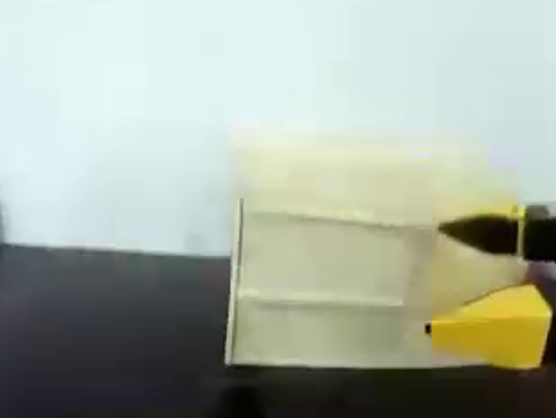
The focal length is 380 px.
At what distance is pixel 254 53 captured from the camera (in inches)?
17.20

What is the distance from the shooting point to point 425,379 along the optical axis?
0.859 feet

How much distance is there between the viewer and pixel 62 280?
0.36m

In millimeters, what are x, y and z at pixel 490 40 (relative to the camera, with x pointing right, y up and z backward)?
(313, 255, -458)

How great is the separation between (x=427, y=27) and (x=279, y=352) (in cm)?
44.6

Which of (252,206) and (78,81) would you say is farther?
(78,81)

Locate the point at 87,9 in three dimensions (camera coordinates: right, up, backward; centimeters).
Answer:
(-23.2, 26.6, -39.8)

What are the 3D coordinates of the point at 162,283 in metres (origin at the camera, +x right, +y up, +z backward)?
(-0.122, -0.078, -0.387)

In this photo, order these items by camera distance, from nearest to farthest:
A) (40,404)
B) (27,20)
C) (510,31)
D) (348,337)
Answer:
(40,404) → (348,337) → (27,20) → (510,31)

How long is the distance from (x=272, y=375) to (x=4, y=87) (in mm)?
492

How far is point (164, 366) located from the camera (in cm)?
24.6

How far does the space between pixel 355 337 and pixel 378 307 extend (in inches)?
1.15

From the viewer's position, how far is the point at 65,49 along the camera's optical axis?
40.6 centimetres

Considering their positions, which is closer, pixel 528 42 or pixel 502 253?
pixel 502 253

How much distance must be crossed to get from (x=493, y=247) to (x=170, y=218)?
0.38 metres

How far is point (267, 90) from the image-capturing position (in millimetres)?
449

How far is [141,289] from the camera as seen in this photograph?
36.5 cm

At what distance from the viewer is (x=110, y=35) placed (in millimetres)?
411

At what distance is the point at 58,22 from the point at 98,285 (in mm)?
346

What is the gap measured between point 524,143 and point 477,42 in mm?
167

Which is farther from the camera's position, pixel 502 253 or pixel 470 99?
pixel 470 99

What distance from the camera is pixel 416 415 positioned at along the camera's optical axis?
0.22 meters

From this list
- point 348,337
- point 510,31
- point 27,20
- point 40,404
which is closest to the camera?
point 40,404
